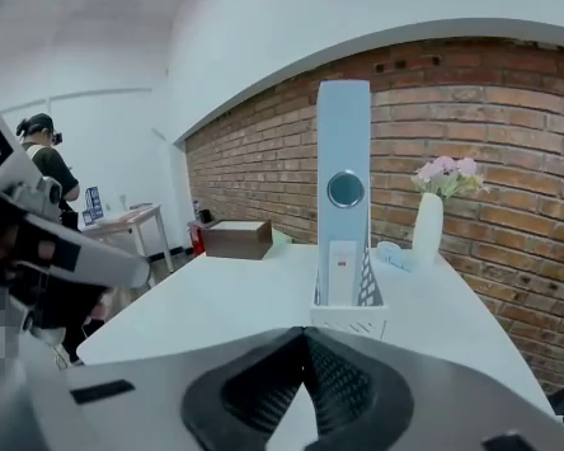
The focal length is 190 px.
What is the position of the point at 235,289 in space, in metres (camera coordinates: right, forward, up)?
(-0.113, 0.444, -0.150)

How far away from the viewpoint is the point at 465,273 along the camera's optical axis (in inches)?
17.57

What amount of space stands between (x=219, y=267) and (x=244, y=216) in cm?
88.0

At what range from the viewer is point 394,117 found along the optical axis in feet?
1.738

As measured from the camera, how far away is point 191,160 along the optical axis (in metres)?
2.080

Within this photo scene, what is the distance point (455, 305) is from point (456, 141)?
46.4cm

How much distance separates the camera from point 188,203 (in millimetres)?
2394

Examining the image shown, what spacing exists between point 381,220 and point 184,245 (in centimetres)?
249.2

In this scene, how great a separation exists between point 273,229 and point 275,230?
0.020 m

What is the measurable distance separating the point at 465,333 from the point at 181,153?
273.5 cm

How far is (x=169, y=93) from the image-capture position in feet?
6.232

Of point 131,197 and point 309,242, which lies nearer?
point 309,242

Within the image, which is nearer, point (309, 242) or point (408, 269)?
point (408, 269)

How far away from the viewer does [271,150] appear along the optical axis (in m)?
1.027

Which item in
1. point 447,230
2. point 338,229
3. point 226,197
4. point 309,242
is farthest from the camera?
point 226,197

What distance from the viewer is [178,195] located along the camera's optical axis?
2300mm

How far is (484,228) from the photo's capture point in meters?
0.386

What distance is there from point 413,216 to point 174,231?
259.6 centimetres

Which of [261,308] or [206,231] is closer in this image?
[261,308]

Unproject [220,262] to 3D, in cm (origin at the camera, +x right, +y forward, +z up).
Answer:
(-19.2, 58.3, -11.2)

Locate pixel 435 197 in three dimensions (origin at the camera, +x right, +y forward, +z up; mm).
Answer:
(377, 388, 76)

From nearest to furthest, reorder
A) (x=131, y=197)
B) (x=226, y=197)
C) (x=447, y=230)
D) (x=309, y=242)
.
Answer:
(x=447, y=230), (x=309, y=242), (x=226, y=197), (x=131, y=197)

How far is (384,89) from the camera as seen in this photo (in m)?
0.525
